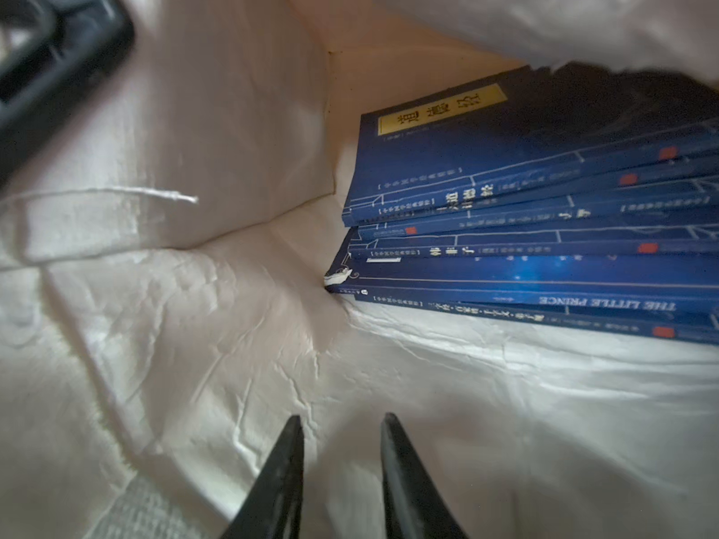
[request] Looking at this photo, what's the depth of the navy books at (568, 228)? Roughly is fine.
[reply] 15 cm.
[request] Looking at this photo, what's the depth of the point at (165, 181)? Roughly is fine.
[reply] 9 cm.
[request] Looking at this photo, what's the depth of the point at (384, 236)? Roughly is fine.
[reply] 19 cm.
[request] Looking at this photo, what's the depth of the point at (658, 170)? Roughly is fine.
[reply] 13 cm.
[request] Looking at this photo, what's the depth of the point at (498, 246)? Roughly is fine.
[reply] 16 cm.
[request] Looking at this photo, what's the depth of the point at (430, 254)? Roughly is fine.
[reply] 17 cm.
[request] Say which is more distant from the camera: the point at (544, 187) or the point at (240, 105).
[reply] The point at (544, 187).
[request] Estimate the real-world distance between the navy books at (568, 228) and the point at (544, 187). Roughly is fine.
[reply] 2 cm.
